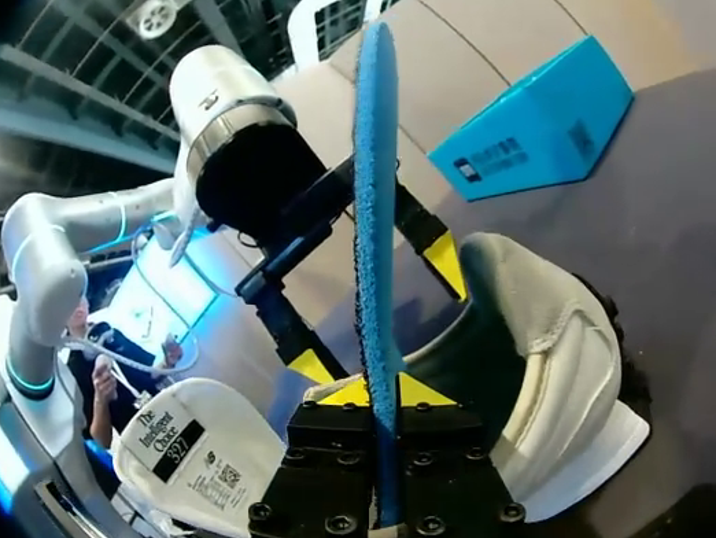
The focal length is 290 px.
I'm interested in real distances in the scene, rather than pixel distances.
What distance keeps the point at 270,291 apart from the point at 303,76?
1.91 m

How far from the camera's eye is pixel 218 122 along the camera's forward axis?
4.77 inches

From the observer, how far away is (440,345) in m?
0.13

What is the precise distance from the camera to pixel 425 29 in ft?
4.66

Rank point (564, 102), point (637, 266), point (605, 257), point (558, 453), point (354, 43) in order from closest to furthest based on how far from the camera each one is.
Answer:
point (558, 453)
point (637, 266)
point (605, 257)
point (564, 102)
point (354, 43)

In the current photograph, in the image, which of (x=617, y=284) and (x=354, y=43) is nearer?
(x=617, y=284)

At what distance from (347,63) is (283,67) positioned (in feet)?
13.67

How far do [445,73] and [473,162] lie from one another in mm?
1579

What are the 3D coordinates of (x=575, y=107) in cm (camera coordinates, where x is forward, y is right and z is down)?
(25.6, 28.0, -21.7)

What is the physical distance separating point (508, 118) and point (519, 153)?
0.06m

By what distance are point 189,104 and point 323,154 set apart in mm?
1463

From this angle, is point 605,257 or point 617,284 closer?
point 617,284

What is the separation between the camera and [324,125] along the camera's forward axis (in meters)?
1.59

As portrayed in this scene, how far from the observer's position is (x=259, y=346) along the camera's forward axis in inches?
72.40

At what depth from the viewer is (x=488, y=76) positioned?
1481 millimetres

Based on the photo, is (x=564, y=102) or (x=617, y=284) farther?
(x=564, y=102)

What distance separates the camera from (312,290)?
1785mm

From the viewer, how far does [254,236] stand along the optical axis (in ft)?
0.60

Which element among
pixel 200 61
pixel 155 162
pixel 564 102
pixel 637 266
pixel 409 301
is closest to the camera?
pixel 637 266

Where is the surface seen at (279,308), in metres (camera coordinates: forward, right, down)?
(0.180, -0.051, 0.025)

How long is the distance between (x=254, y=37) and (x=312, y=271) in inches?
200.22

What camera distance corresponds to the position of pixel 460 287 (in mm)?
150

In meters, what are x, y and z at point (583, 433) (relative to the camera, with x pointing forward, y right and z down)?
(0.073, 0.086, 0.065)
